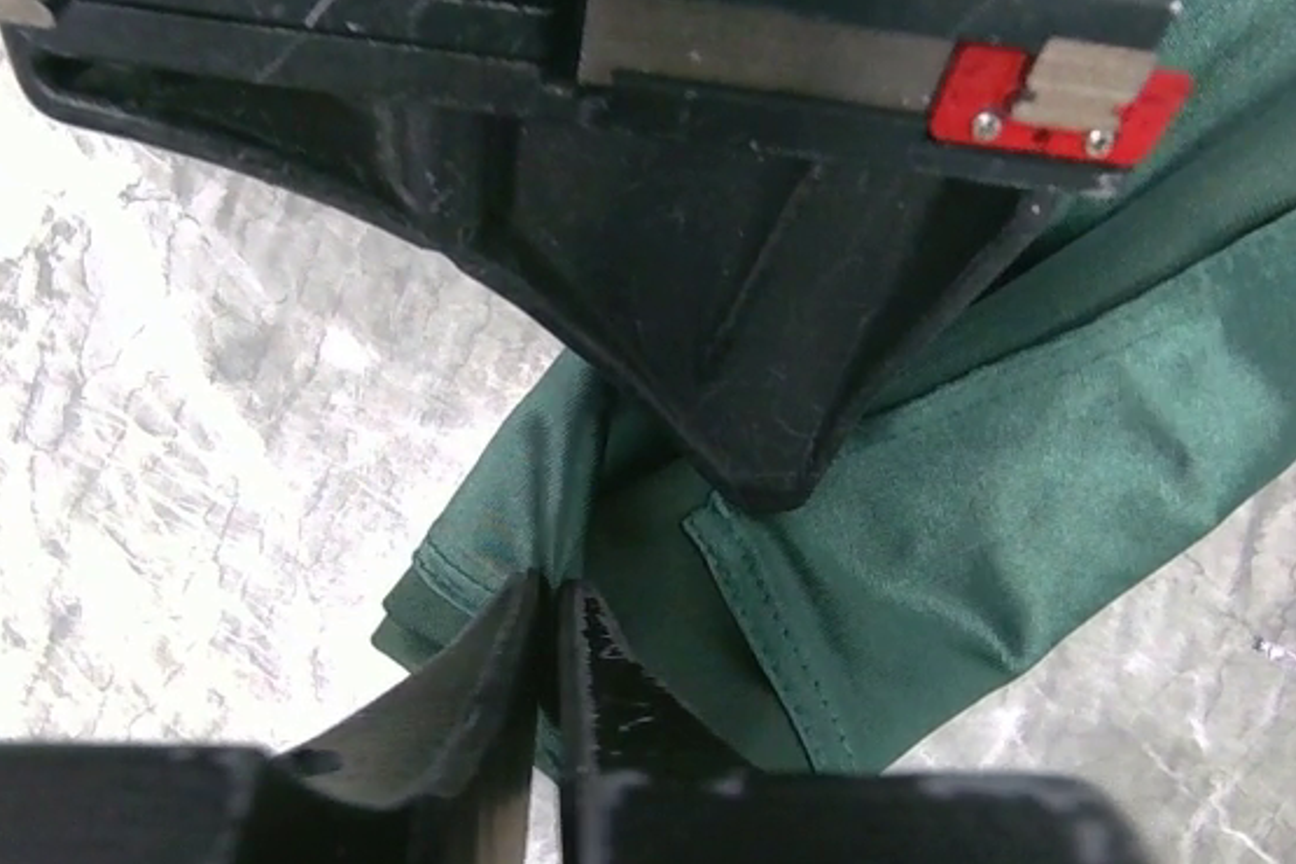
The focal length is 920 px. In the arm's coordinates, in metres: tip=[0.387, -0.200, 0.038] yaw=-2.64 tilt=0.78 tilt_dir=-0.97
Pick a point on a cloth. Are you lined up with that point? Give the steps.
Cloth: pixel (1143, 374)
Where the gripper would land if lowered straight down: (567, 575)
Error right in the image ≈ 0.099 m
Error up in the image ≈ 0.038 m
Image right, in the arm's axes = (cos(yaw), sin(yaw)) = (cos(-2.64), sin(-2.64)) = (-0.877, -0.481)
Image up, in the arm's axes = (-sin(yaw), cos(yaw)) = (0.481, -0.877)
Move = error right × image right + error up × image up = 0.099 × (-0.877, -0.481) + 0.038 × (0.481, -0.877) = (-0.069, -0.081) m
Goal = tip + move = (0.387, -0.200) + (-0.069, -0.081) = (0.318, -0.281) m
Distance to move = √((-0.069)² + (-0.081)²) = 0.106 m
Lined up (within 0.02 m)? 0.106 ≥ 0.02, so no
